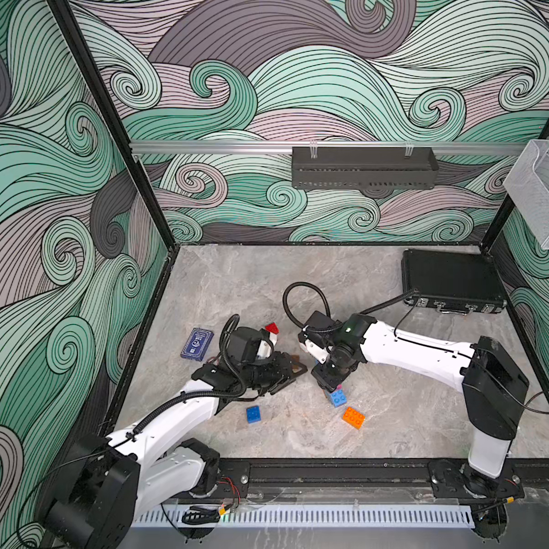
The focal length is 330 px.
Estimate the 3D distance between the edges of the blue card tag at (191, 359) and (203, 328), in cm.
9.4
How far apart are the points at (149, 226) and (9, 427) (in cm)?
68.6
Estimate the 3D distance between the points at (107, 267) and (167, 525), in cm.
64.1
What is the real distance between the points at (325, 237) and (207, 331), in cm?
55.4
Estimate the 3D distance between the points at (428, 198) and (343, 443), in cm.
80.8
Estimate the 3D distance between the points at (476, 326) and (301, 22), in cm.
93.1
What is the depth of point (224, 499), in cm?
72.4
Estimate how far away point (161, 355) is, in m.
0.95
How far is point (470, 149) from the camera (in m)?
0.97
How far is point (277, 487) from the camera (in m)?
0.75
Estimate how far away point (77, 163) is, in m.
0.79
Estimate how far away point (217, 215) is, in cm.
117.5
